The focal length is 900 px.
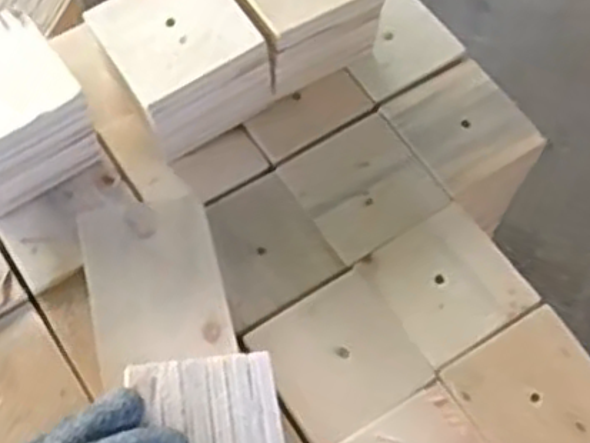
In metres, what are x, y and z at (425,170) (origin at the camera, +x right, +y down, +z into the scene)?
(0.092, -0.036, 0.636)

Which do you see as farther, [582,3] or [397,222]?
[582,3]

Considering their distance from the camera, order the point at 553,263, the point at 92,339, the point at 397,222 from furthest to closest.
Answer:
the point at 553,263
the point at 397,222
the point at 92,339

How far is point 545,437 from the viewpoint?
21.88 inches

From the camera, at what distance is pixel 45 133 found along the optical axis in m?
0.555

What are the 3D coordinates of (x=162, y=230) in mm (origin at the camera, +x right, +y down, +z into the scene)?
(-86, 6, 581)

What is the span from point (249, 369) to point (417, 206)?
0.218 m

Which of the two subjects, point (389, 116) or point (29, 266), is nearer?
point (29, 266)

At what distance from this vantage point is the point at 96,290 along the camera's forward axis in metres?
0.565

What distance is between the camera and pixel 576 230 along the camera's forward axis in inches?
37.07

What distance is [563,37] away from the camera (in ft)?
3.377

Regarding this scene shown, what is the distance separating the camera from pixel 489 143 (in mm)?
648

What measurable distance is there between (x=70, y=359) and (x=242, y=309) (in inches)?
4.36

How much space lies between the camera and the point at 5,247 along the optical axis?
586 mm

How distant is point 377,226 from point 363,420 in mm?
136

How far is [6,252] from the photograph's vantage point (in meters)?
0.585

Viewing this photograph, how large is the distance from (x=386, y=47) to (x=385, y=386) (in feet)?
0.872

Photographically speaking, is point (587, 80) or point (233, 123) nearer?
point (233, 123)

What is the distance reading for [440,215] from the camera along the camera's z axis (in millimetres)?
621

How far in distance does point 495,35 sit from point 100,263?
620 millimetres

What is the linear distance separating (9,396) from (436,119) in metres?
0.348

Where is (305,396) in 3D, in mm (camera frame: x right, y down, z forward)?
(6, 108, 554)

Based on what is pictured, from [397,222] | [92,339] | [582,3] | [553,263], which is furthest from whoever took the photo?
[582,3]
